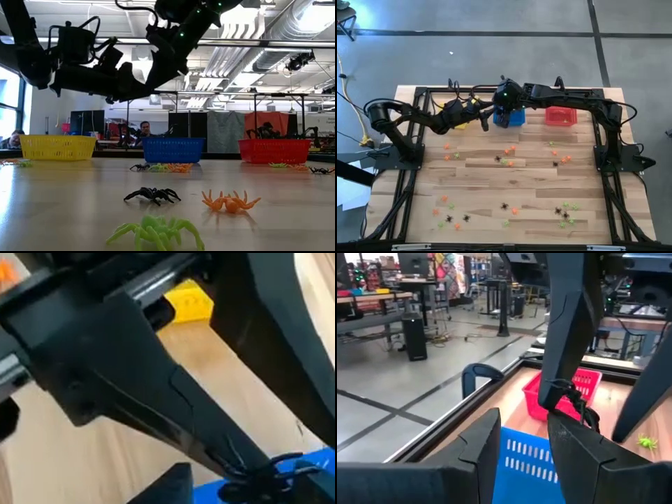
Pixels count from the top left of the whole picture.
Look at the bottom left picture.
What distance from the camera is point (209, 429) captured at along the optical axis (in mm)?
111

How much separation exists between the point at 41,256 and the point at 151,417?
55 millimetres

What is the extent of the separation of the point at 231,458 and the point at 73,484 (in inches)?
7.86

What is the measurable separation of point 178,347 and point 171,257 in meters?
0.196

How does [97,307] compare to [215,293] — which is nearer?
[97,307]

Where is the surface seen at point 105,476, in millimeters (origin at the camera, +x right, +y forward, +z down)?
(-43, 286, 69)

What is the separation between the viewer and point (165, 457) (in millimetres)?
290

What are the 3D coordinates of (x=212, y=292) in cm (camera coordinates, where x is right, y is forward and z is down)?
(1.7, 14.8, -3.1)

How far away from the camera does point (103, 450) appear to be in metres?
0.294

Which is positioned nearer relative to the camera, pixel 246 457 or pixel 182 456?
pixel 246 457

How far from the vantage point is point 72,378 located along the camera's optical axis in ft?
0.383

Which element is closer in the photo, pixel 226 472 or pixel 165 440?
pixel 226 472

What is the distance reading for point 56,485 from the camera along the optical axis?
285 millimetres

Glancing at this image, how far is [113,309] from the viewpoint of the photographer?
11.2 cm

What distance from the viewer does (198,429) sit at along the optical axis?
11.1cm

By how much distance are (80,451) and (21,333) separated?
0.640 feet

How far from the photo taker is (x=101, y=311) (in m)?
0.112

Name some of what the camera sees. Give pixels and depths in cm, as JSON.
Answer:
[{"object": "black spider", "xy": [260, 500], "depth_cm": 11.4}]
